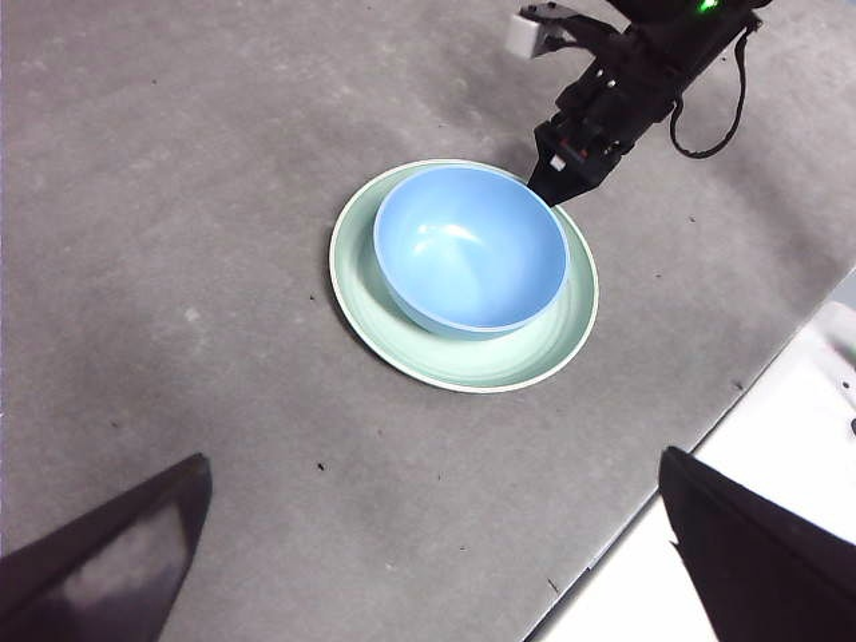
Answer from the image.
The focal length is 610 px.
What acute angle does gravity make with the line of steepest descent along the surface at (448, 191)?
approximately 18°
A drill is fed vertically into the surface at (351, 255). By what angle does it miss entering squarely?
approximately 30°
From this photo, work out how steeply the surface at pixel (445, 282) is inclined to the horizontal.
approximately 1°
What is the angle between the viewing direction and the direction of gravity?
approximately 31°
